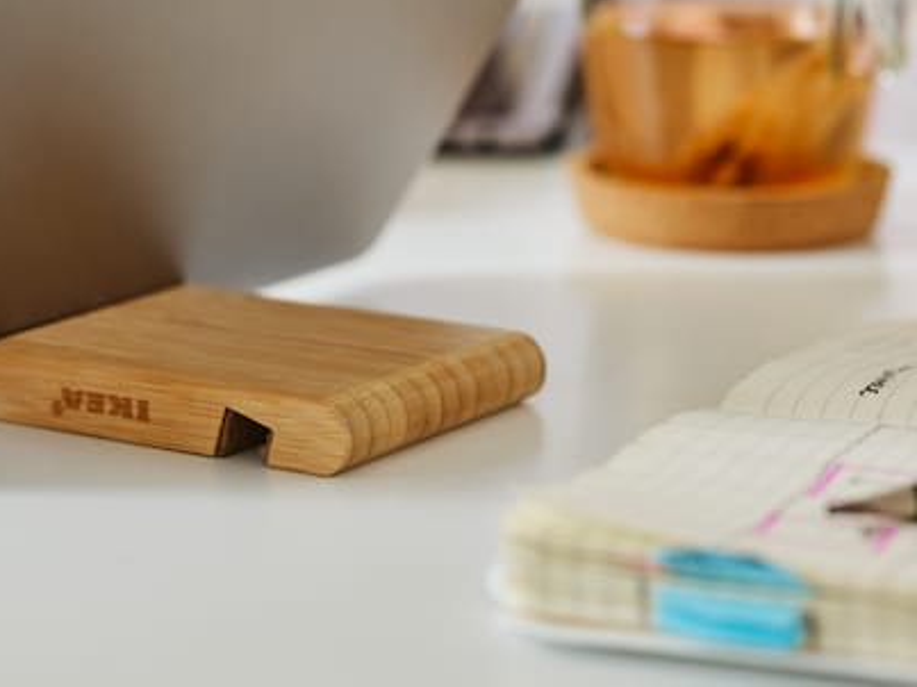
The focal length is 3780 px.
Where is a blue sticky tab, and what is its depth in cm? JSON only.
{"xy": [729, 601], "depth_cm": 70.0}
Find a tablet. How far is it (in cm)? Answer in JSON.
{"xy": [176, 37], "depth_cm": 86.9}
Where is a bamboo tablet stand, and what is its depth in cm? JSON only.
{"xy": [249, 376], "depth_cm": 85.0}
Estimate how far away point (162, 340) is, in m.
0.885
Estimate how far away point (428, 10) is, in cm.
97.0
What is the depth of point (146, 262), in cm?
93.4
